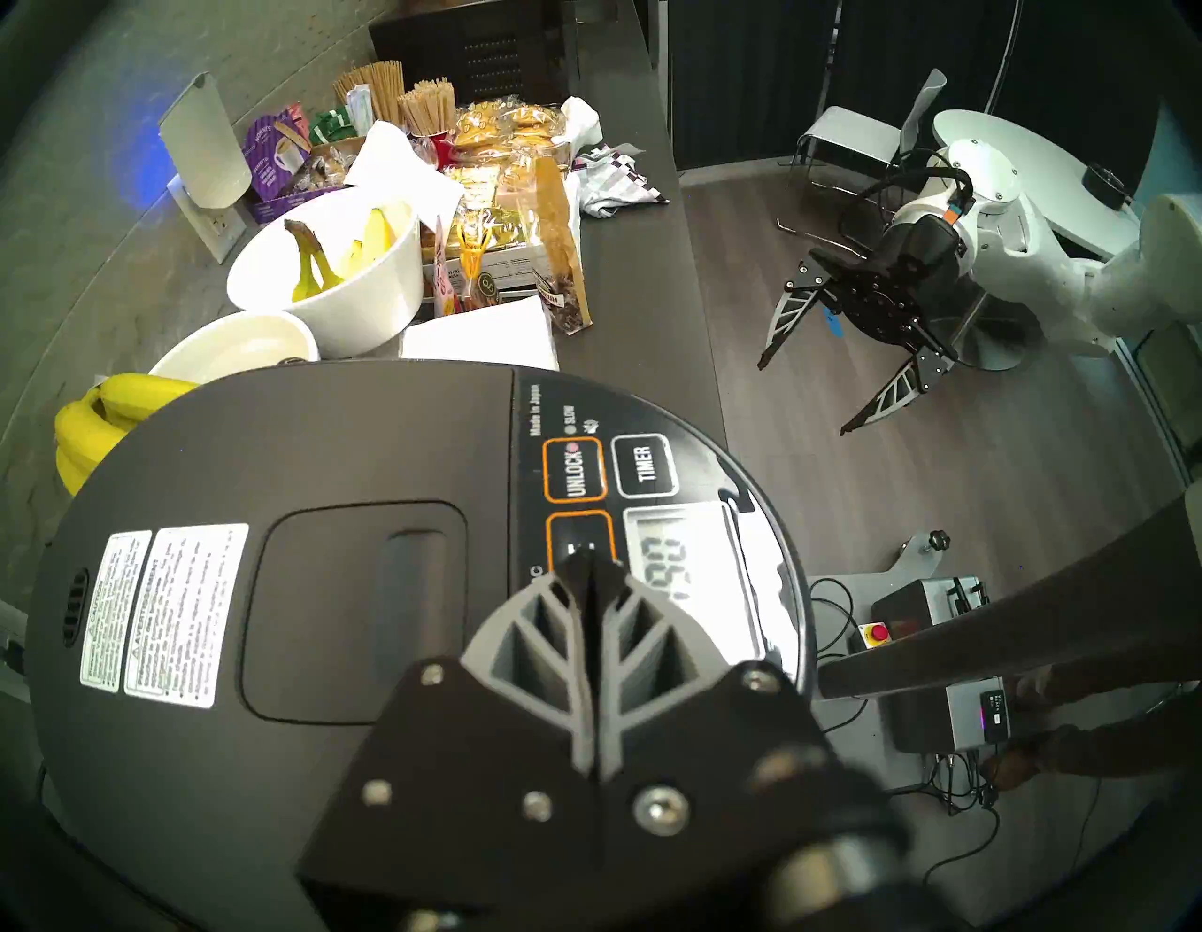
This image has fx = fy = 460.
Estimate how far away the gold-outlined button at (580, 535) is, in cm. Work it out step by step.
True size: about 1.8 cm
Edge pixels: (547, 541), (613, 530)
Apparent size = sqrt((613 - 547)^2 + (541 - 530)^2) = 67 px
Distance from the camera = focal length * true size / apparent size = 460 * 1.8 / 67 = 12.4 cm
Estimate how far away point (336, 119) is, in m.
0.60
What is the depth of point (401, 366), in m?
0.16
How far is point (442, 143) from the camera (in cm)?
70.1
